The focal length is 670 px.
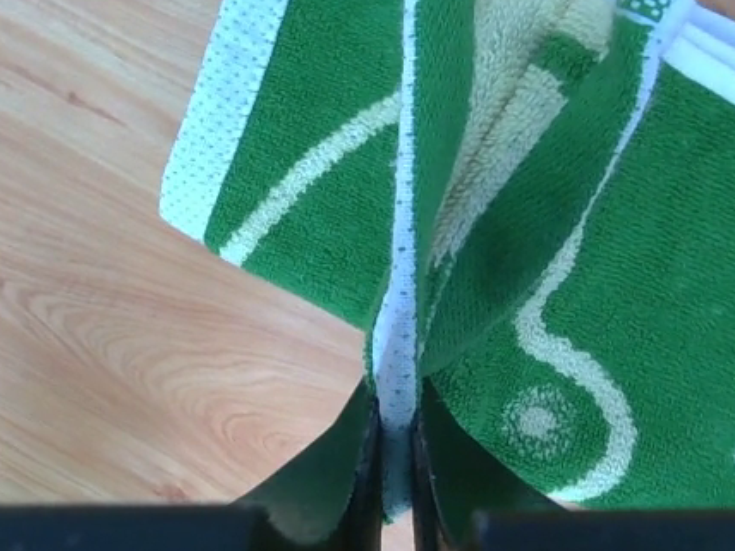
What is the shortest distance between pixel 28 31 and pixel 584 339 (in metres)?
0.195

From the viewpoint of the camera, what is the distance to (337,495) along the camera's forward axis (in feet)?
0.269

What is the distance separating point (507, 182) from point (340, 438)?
3.68 inches

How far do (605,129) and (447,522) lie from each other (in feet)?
0.414

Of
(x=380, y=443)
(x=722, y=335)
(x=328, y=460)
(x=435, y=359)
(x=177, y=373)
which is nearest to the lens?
(x=328, y=460)

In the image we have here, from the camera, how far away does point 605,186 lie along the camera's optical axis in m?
0.176

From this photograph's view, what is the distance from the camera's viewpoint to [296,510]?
7.6cm

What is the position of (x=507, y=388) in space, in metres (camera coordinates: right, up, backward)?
(0.043, -0.035, -0.203)

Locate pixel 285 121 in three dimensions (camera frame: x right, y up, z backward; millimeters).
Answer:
(-23, 43, -189)

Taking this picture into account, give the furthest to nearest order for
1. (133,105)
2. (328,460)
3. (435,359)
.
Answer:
1. (133,105)
2. (435,359)
3. (328,460)

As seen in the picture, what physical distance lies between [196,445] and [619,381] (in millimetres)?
160

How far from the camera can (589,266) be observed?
0.186 metres

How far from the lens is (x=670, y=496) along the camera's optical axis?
0.667 ft

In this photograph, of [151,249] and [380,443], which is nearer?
[380,443]

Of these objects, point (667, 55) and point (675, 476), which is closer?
point (667, 55)

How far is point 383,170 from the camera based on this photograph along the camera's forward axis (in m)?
0.192

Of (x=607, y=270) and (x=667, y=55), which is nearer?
(x=667, y=55)

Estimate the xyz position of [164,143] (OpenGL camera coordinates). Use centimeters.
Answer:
(-6.4, 4.2, -21.6)

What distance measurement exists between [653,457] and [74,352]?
210 millimetres

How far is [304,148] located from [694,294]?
118 mm

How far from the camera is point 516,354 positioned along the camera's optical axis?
0.200 m

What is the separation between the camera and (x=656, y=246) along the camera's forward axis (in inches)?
7.09

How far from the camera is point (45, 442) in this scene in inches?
11.00
